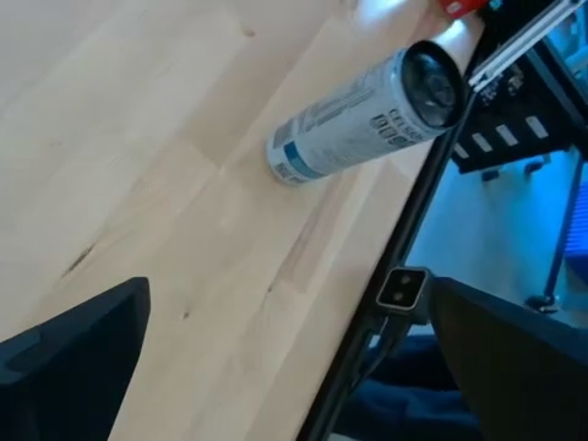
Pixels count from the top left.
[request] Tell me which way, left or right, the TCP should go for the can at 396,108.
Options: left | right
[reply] right
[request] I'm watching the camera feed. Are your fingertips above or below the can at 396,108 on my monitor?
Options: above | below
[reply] below
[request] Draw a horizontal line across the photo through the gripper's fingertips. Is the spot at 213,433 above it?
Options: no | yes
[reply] no
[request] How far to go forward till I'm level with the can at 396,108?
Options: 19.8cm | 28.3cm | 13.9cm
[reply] 13.9cm
